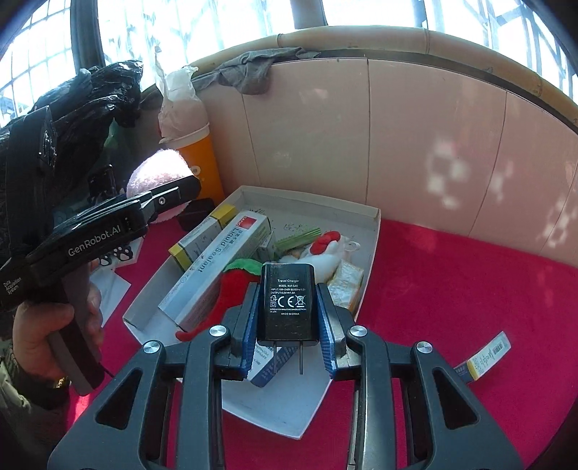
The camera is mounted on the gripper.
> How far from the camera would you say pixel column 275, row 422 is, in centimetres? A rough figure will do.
About 16 centimetres from the camera.
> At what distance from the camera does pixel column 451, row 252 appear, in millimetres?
Somewhere near 276 millimetres.
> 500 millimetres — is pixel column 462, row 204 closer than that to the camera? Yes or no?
yes
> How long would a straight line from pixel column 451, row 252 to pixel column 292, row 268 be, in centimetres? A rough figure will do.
I get 30 centimetres.
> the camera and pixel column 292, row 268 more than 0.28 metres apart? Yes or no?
no
